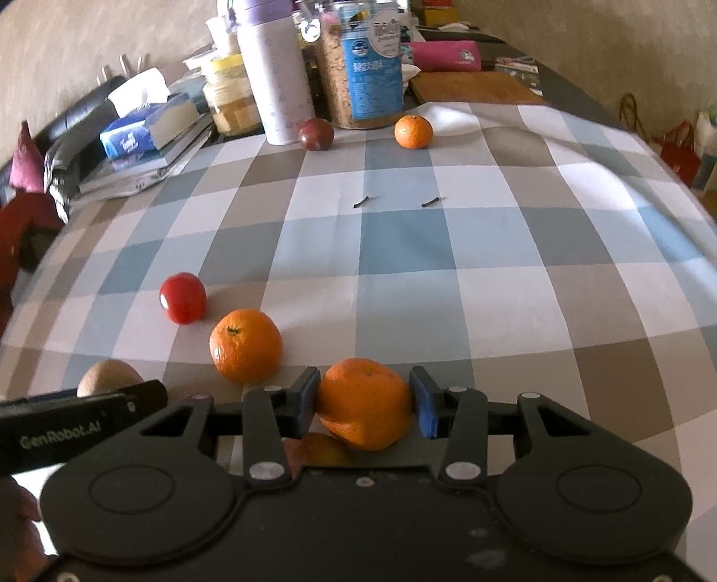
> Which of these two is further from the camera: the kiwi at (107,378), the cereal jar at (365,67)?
the cereal jar
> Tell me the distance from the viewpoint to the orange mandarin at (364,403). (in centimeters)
11.5 cm
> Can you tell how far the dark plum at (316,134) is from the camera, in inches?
12.4 in
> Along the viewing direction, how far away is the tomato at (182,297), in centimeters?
19.8 cm
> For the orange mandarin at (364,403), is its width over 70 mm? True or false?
false
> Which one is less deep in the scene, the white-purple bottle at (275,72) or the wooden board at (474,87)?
the white-purple bottle
